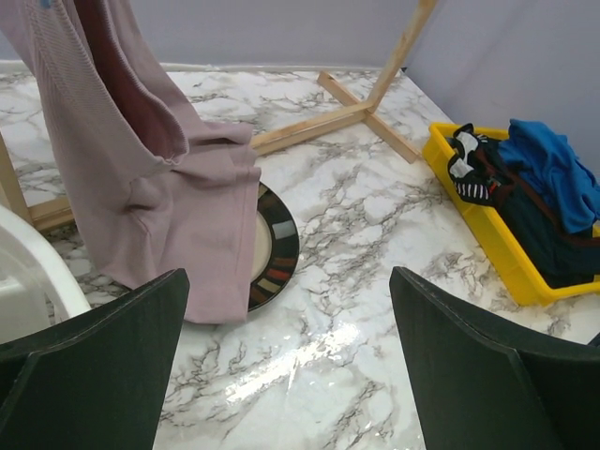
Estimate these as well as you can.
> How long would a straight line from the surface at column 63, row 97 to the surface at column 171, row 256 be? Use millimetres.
about 221 mm
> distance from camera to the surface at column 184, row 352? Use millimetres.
about 366 mm
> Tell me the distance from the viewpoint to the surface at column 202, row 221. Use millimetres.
about 453 mm
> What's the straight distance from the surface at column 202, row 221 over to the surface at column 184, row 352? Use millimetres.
about 159 mm
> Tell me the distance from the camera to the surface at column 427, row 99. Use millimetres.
about 896 mm
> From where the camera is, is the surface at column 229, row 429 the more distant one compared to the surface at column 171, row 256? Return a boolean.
false
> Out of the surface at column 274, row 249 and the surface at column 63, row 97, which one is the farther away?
the surface at column 274, row 249
